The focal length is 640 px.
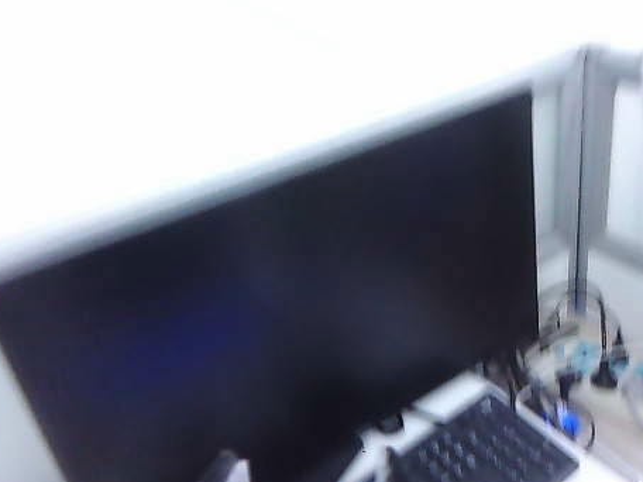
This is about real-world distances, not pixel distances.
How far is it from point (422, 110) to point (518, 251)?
215mm

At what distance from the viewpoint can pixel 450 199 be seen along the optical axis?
651mm

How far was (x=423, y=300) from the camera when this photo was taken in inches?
27.10

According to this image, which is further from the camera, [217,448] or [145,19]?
[217,448]

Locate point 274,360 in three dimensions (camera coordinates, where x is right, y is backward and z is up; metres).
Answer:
(-0.044, -0.613, -0.112)

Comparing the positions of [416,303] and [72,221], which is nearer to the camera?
[72,221]

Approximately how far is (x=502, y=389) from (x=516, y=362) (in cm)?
6.2

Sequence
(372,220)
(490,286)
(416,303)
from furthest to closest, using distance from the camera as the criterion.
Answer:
(490,286) → (416,303) → (372,220)

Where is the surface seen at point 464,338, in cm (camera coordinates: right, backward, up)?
(16.9, -75.1, -11.6)

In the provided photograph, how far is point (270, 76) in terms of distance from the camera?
62.5 centimetres

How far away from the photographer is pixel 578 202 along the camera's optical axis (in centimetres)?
94.5

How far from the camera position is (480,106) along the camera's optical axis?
0.62 metres

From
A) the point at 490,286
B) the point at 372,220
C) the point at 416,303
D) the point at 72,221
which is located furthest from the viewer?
the point at 490,286

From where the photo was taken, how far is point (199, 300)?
547mm

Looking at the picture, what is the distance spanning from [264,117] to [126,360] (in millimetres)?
261

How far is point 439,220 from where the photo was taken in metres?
0.65

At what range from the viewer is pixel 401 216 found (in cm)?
62.6

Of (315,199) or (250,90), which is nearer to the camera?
(315,199)

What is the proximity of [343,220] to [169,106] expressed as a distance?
18.7cm

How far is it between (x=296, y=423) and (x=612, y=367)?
48.1 cm

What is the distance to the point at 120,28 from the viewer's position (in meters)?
0.54

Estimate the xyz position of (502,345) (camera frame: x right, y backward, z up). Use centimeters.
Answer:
(22.8, -79.6, -13.2)

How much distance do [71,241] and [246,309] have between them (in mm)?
154
